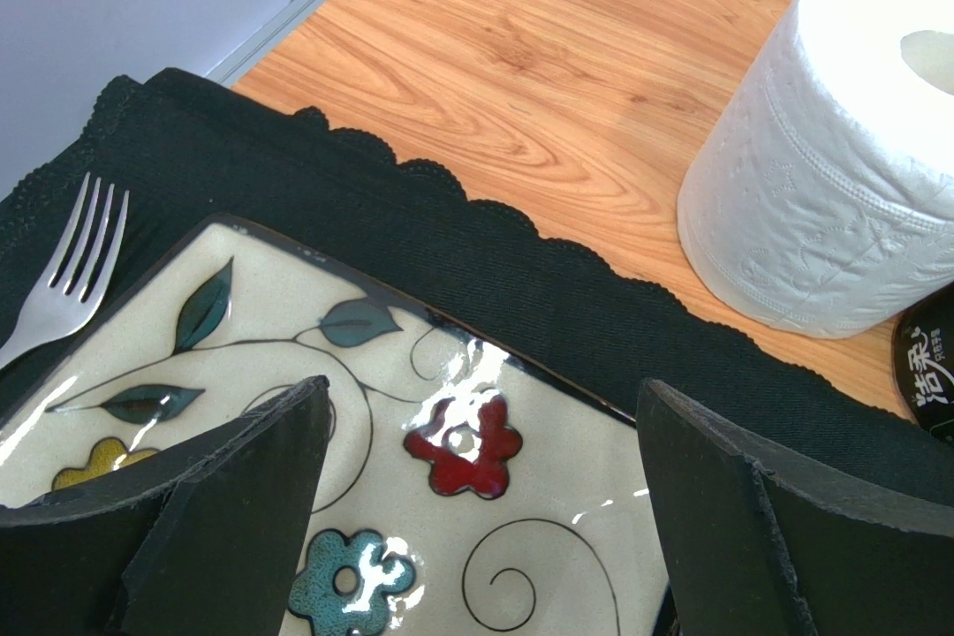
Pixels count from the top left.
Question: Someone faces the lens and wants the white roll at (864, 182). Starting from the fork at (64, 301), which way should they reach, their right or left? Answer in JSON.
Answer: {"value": "left"}

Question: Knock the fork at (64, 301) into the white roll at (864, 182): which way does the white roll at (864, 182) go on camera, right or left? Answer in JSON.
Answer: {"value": "right"}

